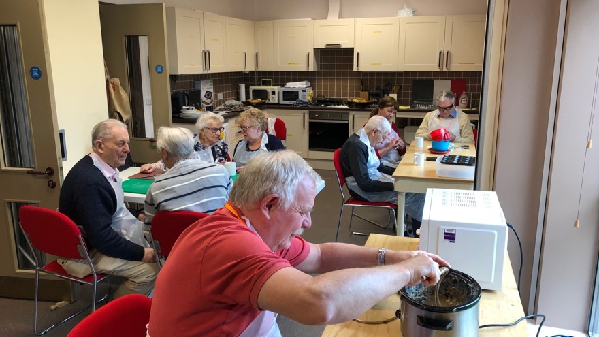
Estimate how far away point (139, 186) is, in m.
2.943
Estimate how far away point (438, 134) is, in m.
4.133
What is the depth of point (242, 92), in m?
6.926
